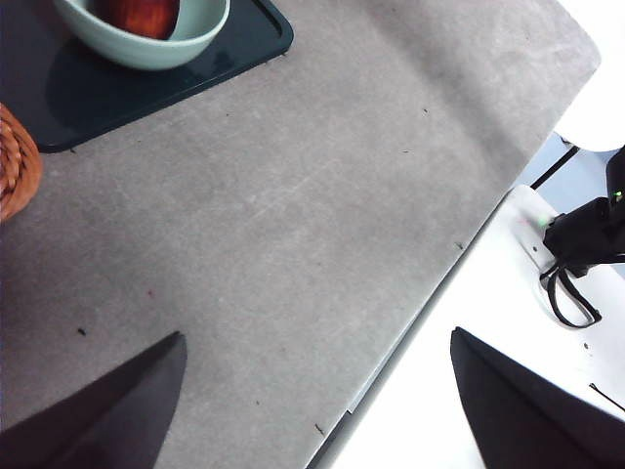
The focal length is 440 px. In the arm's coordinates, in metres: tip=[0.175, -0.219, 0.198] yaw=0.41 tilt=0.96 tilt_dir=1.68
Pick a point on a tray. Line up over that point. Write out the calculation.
Tray: at (118, 93)
Going straight down, the gripper lands at: (205, 428)
Gap right in the image ≈ -0.096 m
Gap up in the image ≈ 0.219 m
Image right, in the arm's axes = (cos(yaw), sin(yaw)) = (cos(0.41), sin(0.41)) = (0.917, 0.399)
Image up, in the arm's axes = (-sin(yaw), cos(yaw)) = (-0.399, 0.917)
Move = gap right · image right + gap up · image up = -0.096 · (0.917, 0.399) + 0.219 · (-0.399, 0.917) = (-0.175, 0.163) m
New position = tip + move = (0.175, -0.219) + (-0.175, 0.163) = (0.000, -0.056) m
Distance to move = √((-0.175)² + 0.163²) = 0.239 m
Lined up to begin with (within 0.02 m)? 0.239 ≥ 0.02, so no
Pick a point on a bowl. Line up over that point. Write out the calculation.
Bowl: at (147, 44)
Going straight down, the gripper lands at: (205, 428)
Gap right in the image ≈ -0.079 m
Gap up in the image ≈ 0.219 m
Image right, in the arm's axes = (cos(yaw), sin(yaw)) = (cos(0.41), sin(0.41)) = (0.917, 0.399)
Image up, in the arm's axes = (-sin(yaw), cos(yaw)) = (-0.399, 0.917)
Move = gap right · image right + gap up · image up = -0.079 · (0.917, 0.399) + 0.219 · (-0.399, 0.917) = (-0.160, 0.169) m
New position = tip + move = (0.175, -0.219) + (-0.160, 0.169) = (0.015, -0.050) m
Distance to move = √((-0.160)² + 0.169²) = 0.233 m
Lined up to begin with (within 0.02 m)? 0.233 ≥ 0.02, so no
